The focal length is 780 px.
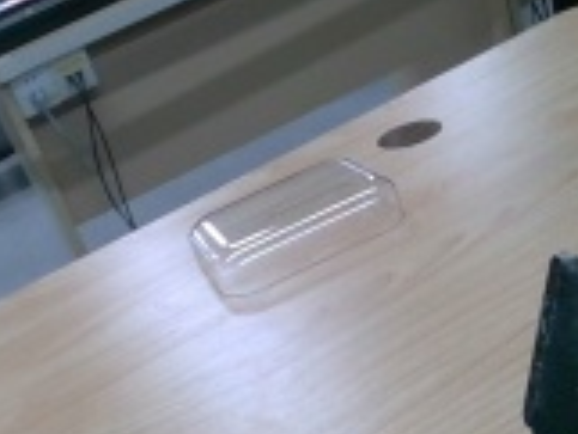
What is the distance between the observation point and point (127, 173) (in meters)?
1.657

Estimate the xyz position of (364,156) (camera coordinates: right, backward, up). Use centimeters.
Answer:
(5.6, -64.5, 4.7)

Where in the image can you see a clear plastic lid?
[296,224]

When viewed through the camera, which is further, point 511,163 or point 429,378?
point 511,163

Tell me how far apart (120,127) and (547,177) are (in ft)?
4.023

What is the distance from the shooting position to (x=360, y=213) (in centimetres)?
53.9

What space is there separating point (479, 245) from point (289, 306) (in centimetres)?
11.1

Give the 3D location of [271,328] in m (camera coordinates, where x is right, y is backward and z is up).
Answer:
(-0.012, -0.454, -0.065)

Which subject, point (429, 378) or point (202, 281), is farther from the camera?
point (202, 281)

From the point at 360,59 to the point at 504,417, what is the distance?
1.512 metres

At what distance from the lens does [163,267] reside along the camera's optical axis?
583 mm

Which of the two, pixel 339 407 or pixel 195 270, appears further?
pixel 195 270

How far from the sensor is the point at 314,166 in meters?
0.637

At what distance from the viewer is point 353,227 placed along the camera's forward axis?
0.527 meters

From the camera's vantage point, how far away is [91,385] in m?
0.458

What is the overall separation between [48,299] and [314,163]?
0.245m

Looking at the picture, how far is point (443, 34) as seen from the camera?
185.3 centimetres

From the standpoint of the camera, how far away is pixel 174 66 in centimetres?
161.8
